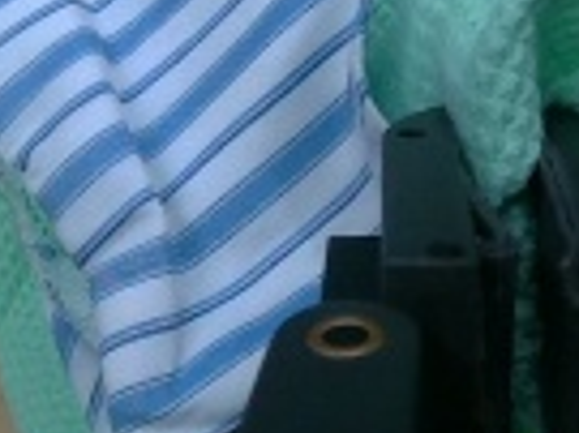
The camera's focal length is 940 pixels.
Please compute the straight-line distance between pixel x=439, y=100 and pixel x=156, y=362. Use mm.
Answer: Around 40mm, point to point.
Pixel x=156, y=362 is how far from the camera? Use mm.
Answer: Approximately 101mm.
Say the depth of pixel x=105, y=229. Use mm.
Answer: 105mm or so.
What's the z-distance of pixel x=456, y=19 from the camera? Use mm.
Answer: Roughly 91mm from the viewpoint.
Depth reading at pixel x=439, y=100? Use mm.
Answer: It's roughly 96mm from the lens.
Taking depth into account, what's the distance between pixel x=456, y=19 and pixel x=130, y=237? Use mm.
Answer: About 42mm, straight-line.
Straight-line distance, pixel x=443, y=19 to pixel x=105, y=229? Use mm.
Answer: About 43mm apart.
